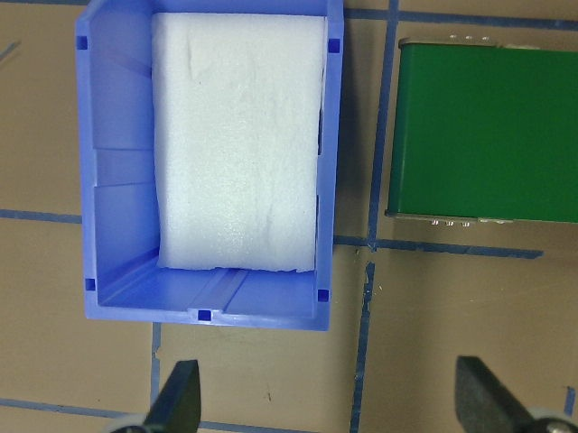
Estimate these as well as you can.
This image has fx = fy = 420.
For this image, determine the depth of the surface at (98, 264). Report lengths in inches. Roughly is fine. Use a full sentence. The distance between the lens and the surface at (98, 264) is 13 inches.
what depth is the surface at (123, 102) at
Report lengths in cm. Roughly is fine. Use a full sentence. Measured from the camera, the surface at (123, 102) is 37 centimeters away.
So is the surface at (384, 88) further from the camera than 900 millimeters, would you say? No
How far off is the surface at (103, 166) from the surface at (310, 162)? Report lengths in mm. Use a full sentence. The actual distance between the surface at (310, 162) and the surface at (103, 166) is close to 190 millimeters.
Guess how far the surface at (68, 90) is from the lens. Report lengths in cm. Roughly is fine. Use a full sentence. In camera coordinates, the surface at (68, 90) has a depth of 46 centimeters.
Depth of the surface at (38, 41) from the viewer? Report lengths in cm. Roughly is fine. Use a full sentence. The surface at (38, 41) is at a depth of 45 centimeters.
